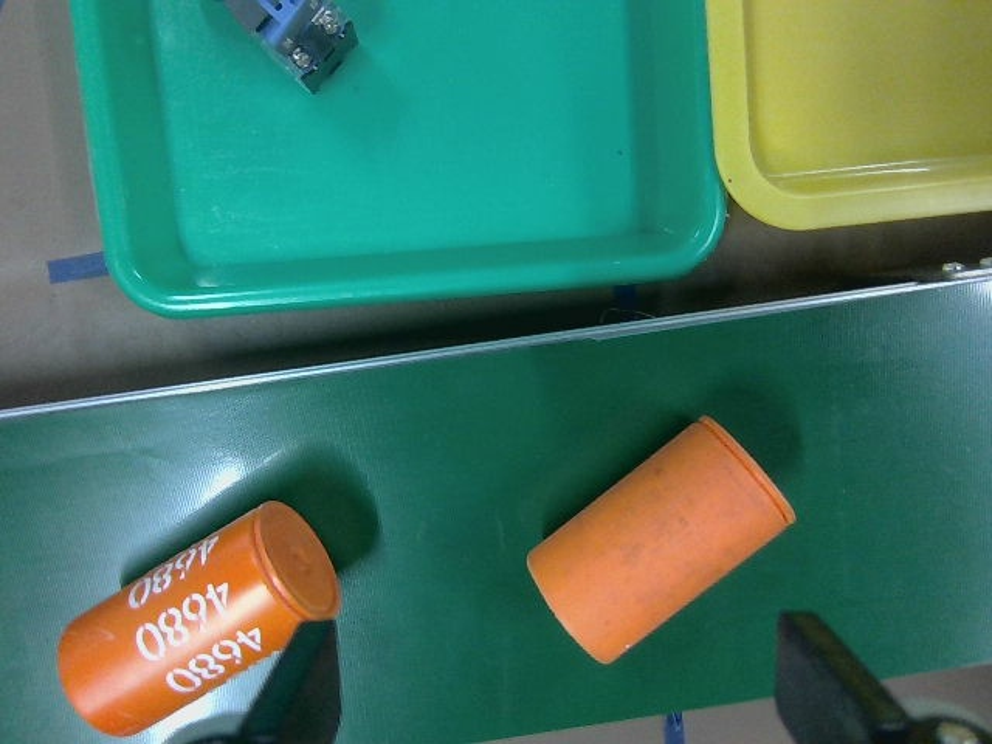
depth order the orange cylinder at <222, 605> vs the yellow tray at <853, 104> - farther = The yellow tray.
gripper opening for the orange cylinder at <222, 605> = 0.045 meters.
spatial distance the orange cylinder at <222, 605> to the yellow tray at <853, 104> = 0.321 meters.
